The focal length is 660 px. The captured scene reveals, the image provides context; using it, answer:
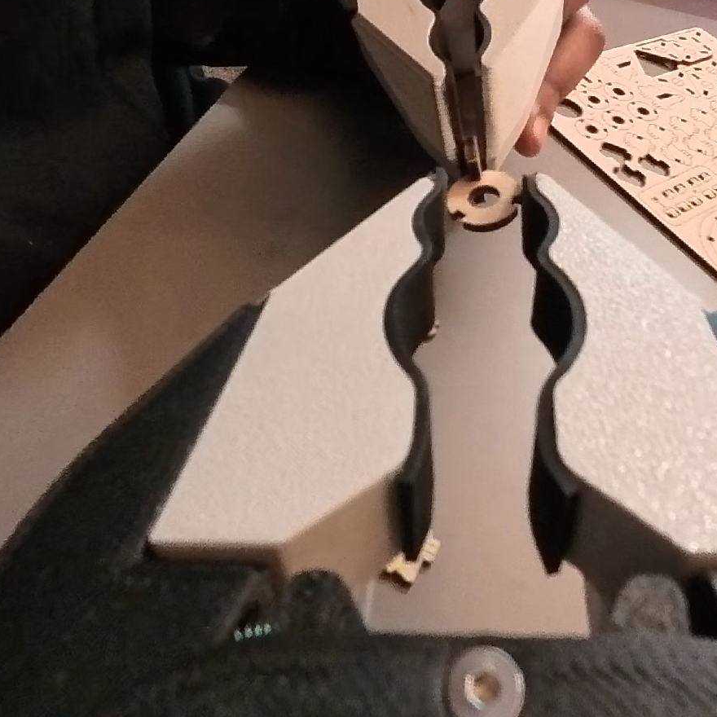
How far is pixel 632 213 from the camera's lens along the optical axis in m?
0.284

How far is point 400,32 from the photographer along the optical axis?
0.167 m

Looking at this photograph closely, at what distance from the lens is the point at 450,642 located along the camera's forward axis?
0.189 feet

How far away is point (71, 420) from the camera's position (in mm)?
223

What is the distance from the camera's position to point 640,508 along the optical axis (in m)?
0.067

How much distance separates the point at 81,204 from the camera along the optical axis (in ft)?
0.894

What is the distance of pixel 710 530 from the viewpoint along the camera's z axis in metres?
0.064

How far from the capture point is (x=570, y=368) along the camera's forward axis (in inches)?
3.35
